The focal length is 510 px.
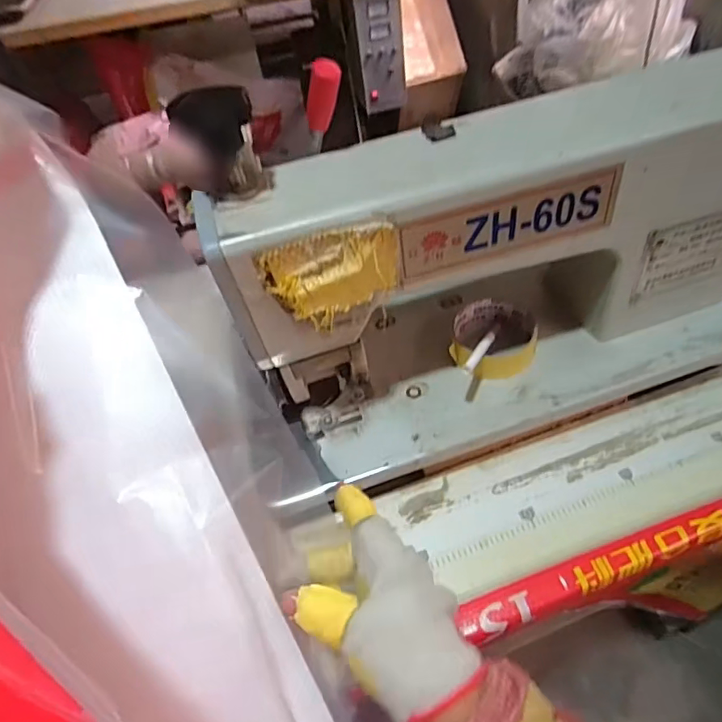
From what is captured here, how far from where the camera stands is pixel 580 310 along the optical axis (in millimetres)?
488

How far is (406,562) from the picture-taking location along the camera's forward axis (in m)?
0.290

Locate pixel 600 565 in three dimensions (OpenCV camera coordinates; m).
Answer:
(0.195, 0.167, 0.389)

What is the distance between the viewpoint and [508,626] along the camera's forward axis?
373 mm

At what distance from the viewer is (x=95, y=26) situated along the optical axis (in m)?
1.691

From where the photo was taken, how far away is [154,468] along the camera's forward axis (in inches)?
11.20

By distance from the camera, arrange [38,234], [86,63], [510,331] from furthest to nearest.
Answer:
1. [86,63]
2. [510,331]
3. [38,234]

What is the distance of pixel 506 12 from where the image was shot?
187.7 centimetres

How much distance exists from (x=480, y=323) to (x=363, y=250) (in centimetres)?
21.5

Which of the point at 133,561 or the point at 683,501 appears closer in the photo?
the point at 133,561

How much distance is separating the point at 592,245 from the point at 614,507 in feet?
0.734

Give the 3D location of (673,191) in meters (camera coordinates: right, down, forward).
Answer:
(0.235, -0.127, 0.375)

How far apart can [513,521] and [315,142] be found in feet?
1.114

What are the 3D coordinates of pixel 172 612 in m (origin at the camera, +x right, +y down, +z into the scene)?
(-0.103, 0.140, 0.284)

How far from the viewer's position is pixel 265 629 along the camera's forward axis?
29.6cm

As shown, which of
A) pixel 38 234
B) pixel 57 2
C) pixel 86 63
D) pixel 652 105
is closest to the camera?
pixel 38 234

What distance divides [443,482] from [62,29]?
72.14 inches

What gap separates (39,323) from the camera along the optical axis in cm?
29.5

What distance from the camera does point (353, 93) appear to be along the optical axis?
1.967 metres

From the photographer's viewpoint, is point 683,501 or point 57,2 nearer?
point 683,501

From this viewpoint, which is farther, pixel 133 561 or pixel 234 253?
pixel 234 253

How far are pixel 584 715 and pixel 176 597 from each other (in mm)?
1100

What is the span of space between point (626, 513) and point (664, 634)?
29.21 inches
